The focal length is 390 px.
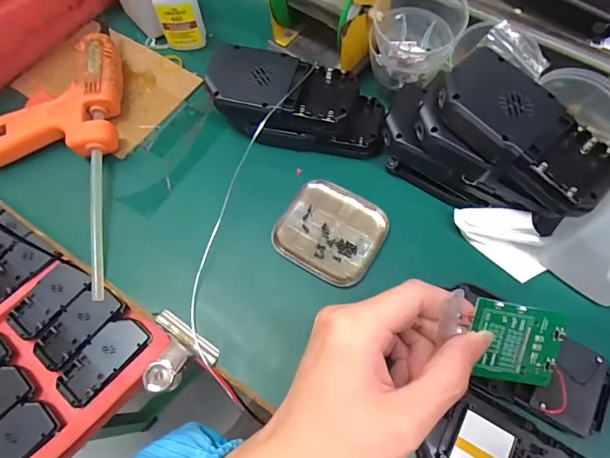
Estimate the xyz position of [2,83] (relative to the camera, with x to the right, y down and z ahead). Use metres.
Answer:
(-0.271, -0.131, 0.346)

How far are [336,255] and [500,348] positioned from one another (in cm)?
11.8

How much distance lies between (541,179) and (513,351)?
0.327 ft

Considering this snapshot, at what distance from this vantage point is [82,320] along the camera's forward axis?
0.507 meters

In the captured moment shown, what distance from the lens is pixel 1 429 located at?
46.0cm

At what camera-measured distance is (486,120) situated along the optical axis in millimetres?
231

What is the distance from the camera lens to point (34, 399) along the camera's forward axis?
1.590 feet

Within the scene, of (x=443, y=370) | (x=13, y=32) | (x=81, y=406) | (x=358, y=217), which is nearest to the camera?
(x=443, y=370)

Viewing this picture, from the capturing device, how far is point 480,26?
29.2cm

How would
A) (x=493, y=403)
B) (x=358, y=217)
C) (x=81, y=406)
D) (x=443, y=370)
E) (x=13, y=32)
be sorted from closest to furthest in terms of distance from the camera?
(x=443, y=370), (x=493, y=403), (x=358, y=217), (x=13, y=32), (x=81, y=406)

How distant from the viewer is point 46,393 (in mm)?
486

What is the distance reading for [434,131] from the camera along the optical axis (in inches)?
9.95

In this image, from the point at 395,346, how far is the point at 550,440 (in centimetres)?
10.3

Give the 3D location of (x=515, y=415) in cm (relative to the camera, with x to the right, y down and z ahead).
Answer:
(12.5, 11.1, 23.0)

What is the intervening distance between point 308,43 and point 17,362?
53.0cm

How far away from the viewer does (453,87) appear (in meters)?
0.242

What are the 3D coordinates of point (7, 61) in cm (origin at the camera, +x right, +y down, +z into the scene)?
(-25.9, -14.6, 33.8)

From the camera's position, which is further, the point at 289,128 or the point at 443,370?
the point at 289,128

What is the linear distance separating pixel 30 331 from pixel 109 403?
14.9 centimetres

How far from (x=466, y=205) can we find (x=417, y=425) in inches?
6.53

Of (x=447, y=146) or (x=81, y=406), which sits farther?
(x=81, y=406)

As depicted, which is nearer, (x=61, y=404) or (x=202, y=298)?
(x=202, y=298)

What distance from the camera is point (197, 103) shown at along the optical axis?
13.31 inches
